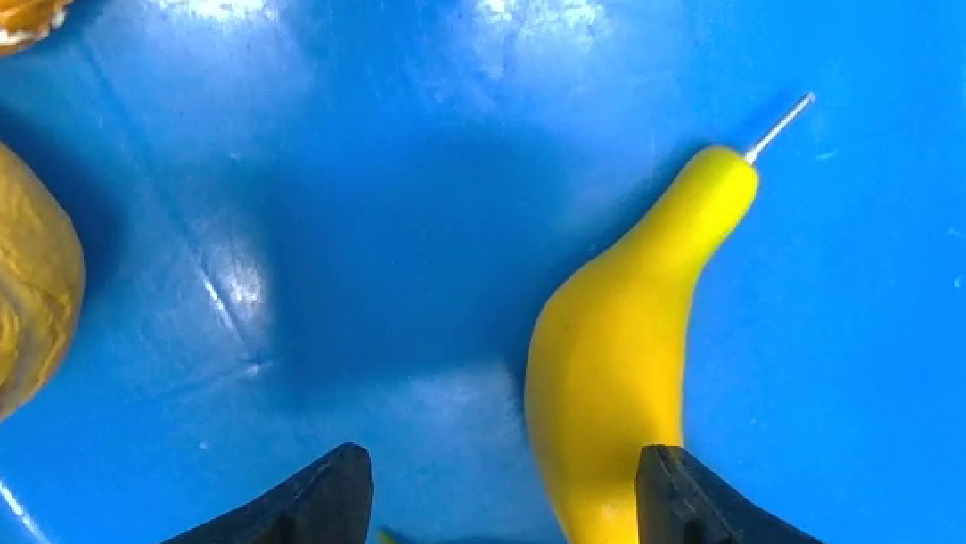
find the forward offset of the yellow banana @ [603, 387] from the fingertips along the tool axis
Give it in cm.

1.2 centimeters

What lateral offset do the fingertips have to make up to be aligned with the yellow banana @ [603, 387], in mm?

right 20 millimeters

